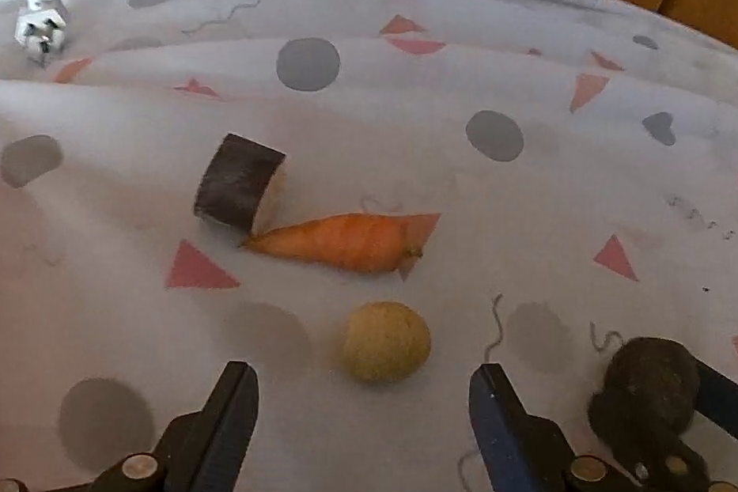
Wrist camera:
- depth from camera for the potato at pixel column 386, row 340
- 144 mm
- Quick check: width of the potato at pixel column 386, row 340?
- 27 mm
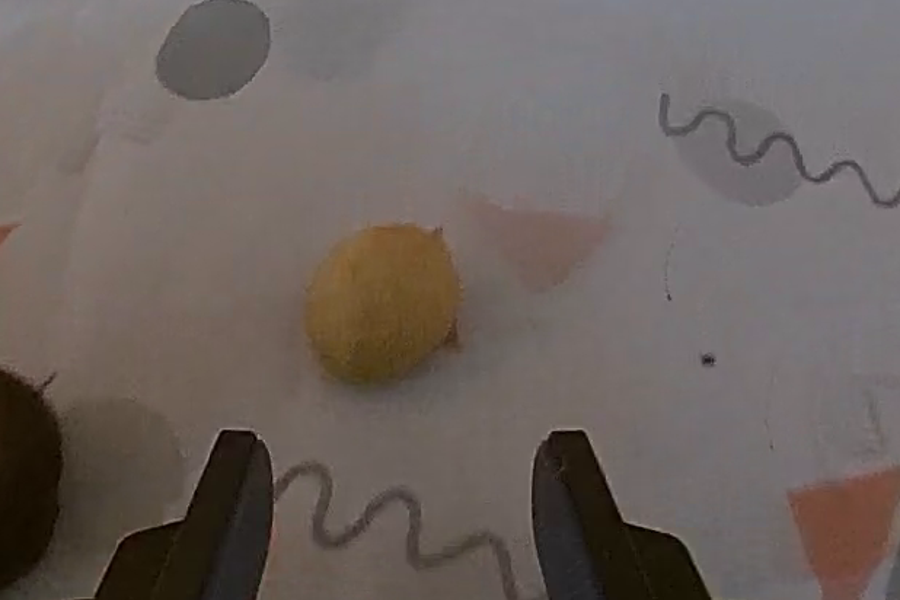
- depth from camera for the small yellow ball-shaped fruit at pixel column 383, row 300
- 153 mm
- Quick check: width of the small yellow ball-shaped fruit at pixel column 383, row 300?
- 28 mm
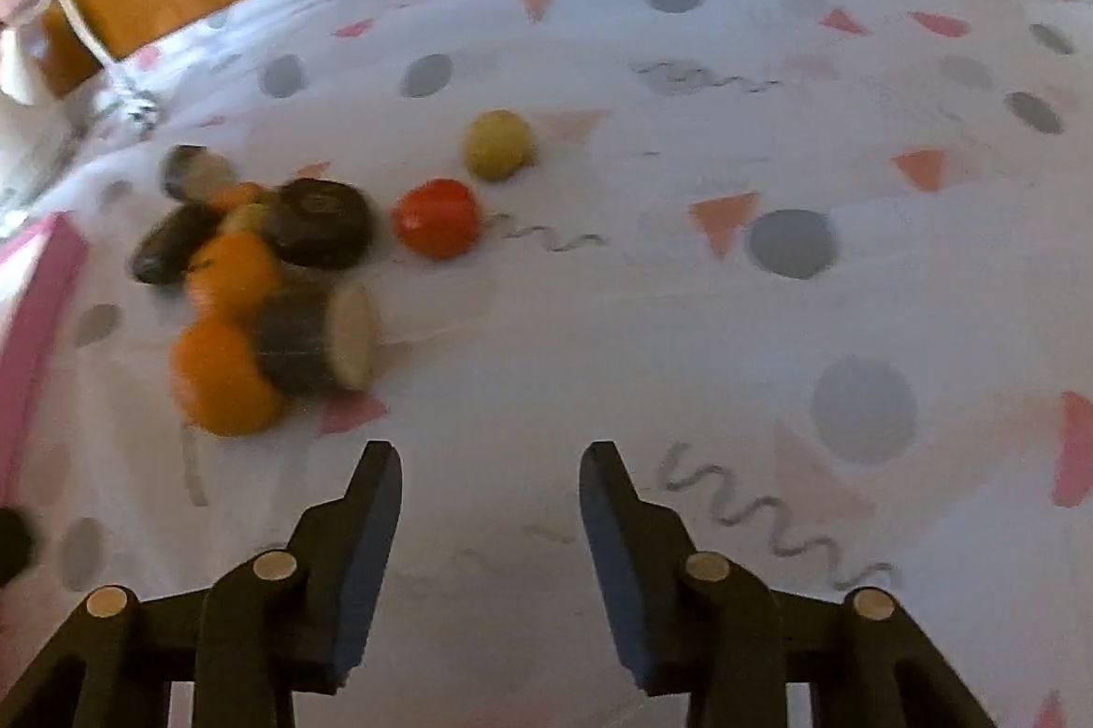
- depth from camera for the white kettle
- 376 mm
- Quick check: width of the small red tomato?
- 30 mm
